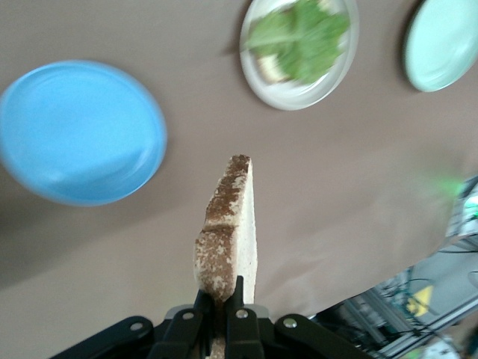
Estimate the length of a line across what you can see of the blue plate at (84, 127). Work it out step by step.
Real span: about 20.3 cm
Edges: (83, 60), (83, 205)
Apparent span = 205 - 60 = 145 px
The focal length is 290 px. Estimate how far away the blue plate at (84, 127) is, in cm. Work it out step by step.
Depth = focal length * real span / apparent span = 290 * 20.3 / 145 = 40.6 cm
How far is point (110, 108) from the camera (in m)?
0.400
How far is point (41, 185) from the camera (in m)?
0.399
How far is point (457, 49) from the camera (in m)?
0.594
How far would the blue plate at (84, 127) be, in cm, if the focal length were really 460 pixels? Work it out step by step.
Depth = focal length * real span / apparent span = 460 * 20.3 / 145 = 64.4 cm
